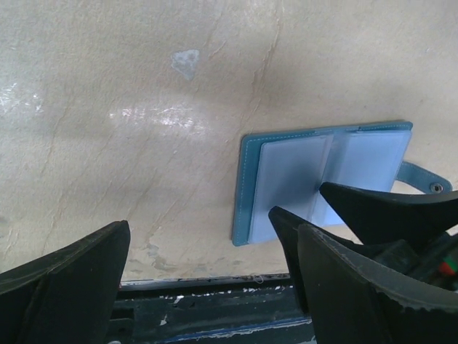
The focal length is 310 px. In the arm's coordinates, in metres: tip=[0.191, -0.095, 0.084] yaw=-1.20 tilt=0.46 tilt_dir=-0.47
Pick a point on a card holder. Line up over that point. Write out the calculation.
Card holder: at (351, 156)
Where the gripper would land: (175, 157)
Gap right in the picture ≈ 0.142 m
Gap up in the picture ≈ -0.018 m
Picture right, in the arm's axes = (cos(yaw), sin(yaw)) = (cos(-1.20), sin(-1.20)) = (0.362, -0.932)
Picture up, in the arm's axes = (-sin(yaw), cos(yaw)) = (0.932, 0.362)
Move = gap right · picture right + gap up · picture up = 0.142 · (0.362, -0.932) + (-0.018) · (0.932, 0.362) = (0.035, -0.139) m
New position = tip + move = (0.191, -0.095) + (0.035, -0.139) = (0.226, -0.234) m
Distance to move = √(0.035² + (-0.139)²) = 0.143 m
Lined up to begin with (within 0.02 m)? 0.143 ≥ 0.02, so no
